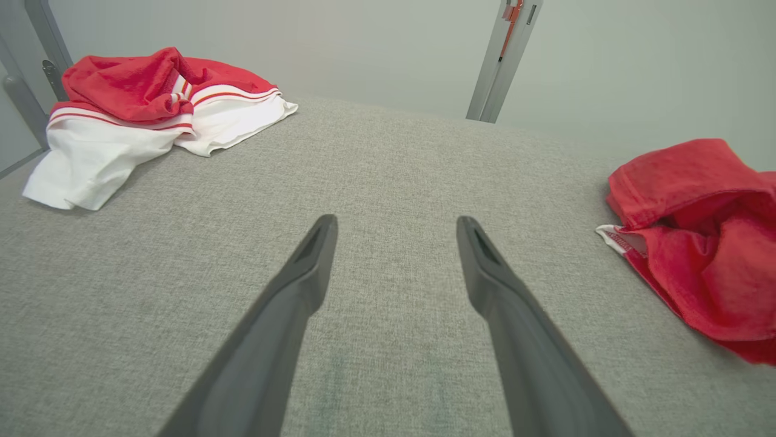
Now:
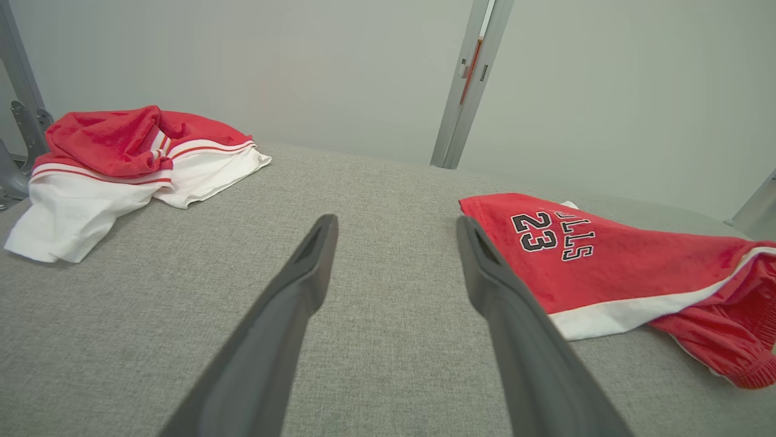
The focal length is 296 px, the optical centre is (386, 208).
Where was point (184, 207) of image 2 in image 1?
[207, 155]
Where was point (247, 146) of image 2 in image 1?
[272, 94]
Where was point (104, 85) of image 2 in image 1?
[128, 39]
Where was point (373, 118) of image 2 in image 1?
[405, 69]
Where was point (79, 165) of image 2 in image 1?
[96, 110]
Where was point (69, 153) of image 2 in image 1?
[85, 97]
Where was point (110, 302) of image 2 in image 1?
[129, 252]
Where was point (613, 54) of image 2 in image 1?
out of view
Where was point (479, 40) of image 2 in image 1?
out of view
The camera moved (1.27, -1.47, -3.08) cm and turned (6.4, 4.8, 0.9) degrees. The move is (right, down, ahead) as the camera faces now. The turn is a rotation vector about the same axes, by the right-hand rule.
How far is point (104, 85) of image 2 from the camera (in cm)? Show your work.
Match in image 1: (128, 39)
Lens distortion: too large to triangulate
Depth by eye ≈ 65.5 cm
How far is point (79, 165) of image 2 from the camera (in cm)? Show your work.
Match in image 1: (96, 110)
Lens distortion: too large to triangulate
Depth by eye ≈ 26.0 cm
